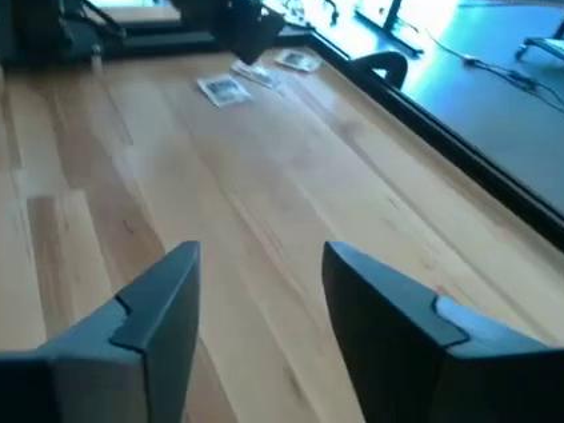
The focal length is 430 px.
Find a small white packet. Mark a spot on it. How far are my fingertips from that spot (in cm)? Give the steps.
Where the fingertips would meet: at (270, 256), depth: about 10.9 cm
Small white packet: at (291, 58), depth: about 59.7 cm
Forward = object depth - fingertip depth = 59.7 - 10.9 = 48.8 cm
Right of the fingertips: about 7.6 cm
Down from the fingertips: about -19.1 cm
Straight-line distance = sqrt(forward^2 + right^2 + down^2) = sqrt(48.8^2 + 7.6^2 + (-19.1)^2) = 53.0 cm
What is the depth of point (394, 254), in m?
0.341
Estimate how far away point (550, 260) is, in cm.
35.5
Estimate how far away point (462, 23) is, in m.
3.500
